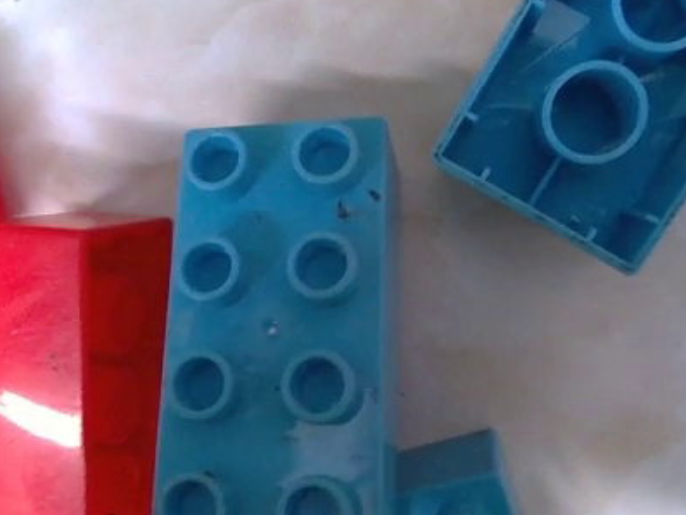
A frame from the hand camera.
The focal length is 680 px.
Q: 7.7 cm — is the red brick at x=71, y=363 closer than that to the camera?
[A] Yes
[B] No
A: B
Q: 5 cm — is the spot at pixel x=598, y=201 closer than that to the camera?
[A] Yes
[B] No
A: B
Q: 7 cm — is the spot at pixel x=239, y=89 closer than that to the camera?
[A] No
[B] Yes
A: A
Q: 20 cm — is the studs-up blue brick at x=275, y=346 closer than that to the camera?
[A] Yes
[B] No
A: A
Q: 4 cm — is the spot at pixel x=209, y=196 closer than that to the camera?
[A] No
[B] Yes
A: A
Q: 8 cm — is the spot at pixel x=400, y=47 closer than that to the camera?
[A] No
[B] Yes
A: A
